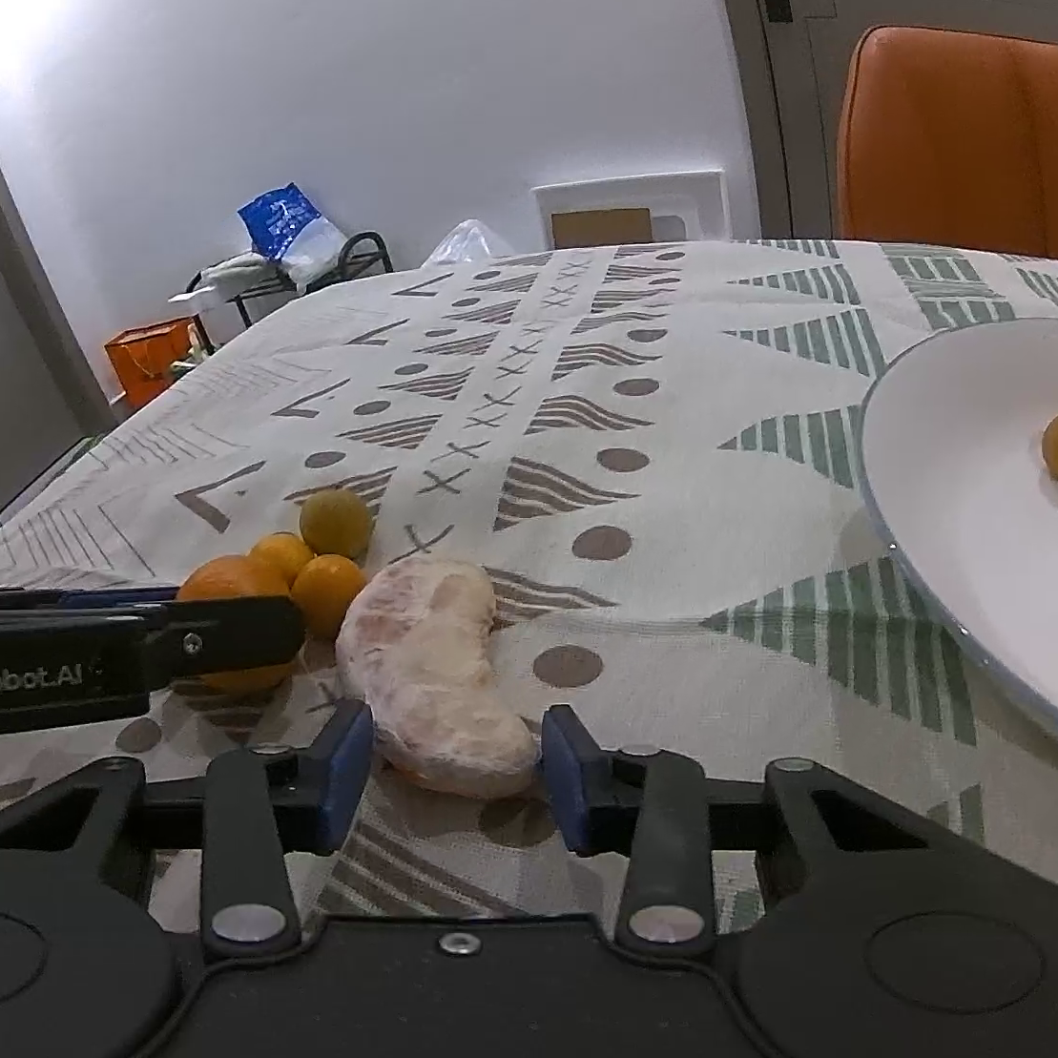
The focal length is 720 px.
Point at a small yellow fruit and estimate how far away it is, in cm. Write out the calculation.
Pixel: (335, 518)
Opposite edges: (301, 517), (371, 526)
Apparent size = sqrt((371 - 301)^2 + (526 - 517)^2) = 71 px
Actual size ≈ 2.5 cm
Distance from the camera = focal length * actual size / apparent size = 720 * 2.5 / 71 = 25.4 cm
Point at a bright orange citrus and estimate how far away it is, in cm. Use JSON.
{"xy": [229, 574], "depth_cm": 20.7}
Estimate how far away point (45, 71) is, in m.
1.802
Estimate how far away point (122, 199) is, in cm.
209.3
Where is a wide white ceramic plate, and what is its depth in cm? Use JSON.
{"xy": [1046, 578], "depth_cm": 15.3}
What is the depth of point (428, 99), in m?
1.535
